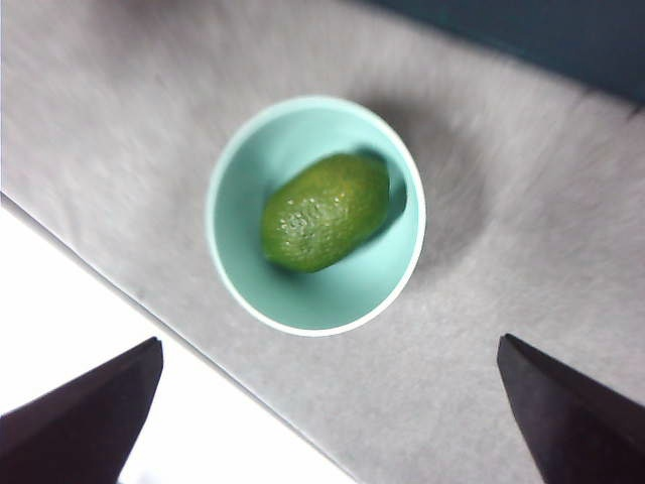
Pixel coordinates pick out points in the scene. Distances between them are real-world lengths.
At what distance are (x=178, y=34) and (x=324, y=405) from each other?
27.8 centimetres

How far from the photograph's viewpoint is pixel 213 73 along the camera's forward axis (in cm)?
31.9

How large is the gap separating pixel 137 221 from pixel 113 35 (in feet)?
0.477

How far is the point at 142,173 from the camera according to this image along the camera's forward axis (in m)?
0.342

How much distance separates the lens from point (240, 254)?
269mm

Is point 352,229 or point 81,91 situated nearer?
point 352,229

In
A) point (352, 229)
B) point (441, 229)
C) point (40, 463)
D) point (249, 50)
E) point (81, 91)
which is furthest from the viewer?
point (81, 91)

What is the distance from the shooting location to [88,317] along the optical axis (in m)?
0.364

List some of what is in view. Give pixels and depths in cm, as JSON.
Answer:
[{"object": "avocado", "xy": [326, 211], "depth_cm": 23.8}, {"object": "bowl", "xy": [217, 201], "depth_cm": 26.4}]

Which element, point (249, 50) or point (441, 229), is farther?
point (249, 50)

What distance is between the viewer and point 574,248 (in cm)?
23.8

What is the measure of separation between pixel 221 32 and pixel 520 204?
229 mm

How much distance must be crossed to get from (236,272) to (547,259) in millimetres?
170

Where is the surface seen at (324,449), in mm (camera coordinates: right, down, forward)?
(-4, 133, 291)

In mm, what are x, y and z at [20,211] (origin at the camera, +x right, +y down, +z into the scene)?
(-266, -25, 392)

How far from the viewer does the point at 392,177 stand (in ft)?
0.853

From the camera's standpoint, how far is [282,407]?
0.301m

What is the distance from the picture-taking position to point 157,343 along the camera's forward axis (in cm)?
12.2
